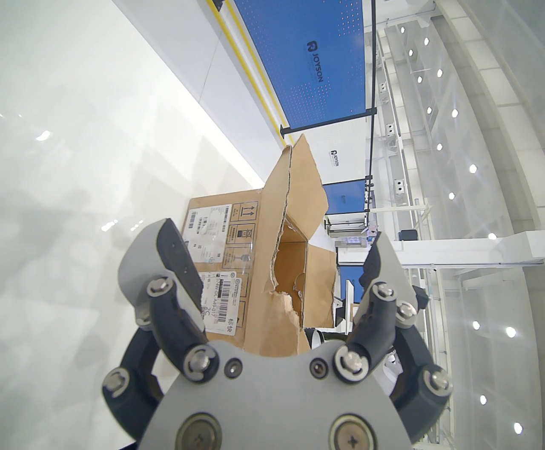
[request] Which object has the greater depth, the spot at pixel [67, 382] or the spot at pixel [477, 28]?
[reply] spot at pixel [477, 28]
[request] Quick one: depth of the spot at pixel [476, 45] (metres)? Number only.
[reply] 5.80
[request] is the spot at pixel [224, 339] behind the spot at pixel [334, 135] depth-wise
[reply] No.
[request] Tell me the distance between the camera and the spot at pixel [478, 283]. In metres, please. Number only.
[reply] 6.12
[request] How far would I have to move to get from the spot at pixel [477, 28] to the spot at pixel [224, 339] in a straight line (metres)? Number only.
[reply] 11.13
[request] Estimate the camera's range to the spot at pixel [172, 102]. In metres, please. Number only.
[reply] 0.36
